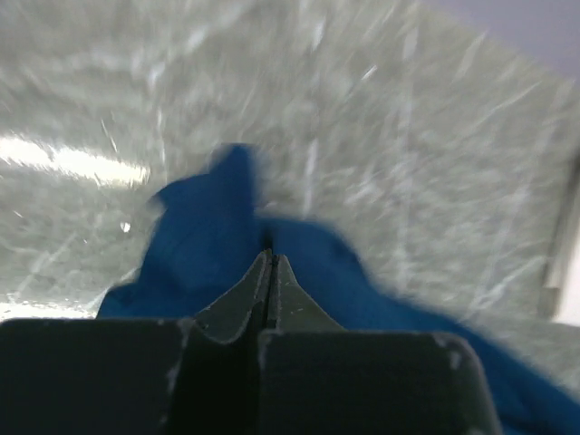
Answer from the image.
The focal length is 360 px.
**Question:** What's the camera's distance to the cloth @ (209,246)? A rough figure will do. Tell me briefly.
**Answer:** The camera sees the cloth @ (209,246) at a depth of 28 cm.

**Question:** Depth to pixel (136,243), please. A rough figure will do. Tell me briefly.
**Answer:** Pixel (136,243) is at a depth of 27 cm.

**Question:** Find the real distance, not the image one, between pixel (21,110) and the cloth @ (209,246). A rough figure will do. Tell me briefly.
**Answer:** The cloth @ (209,246) lies at a distance from pixel (21,110) of about 16 cm.

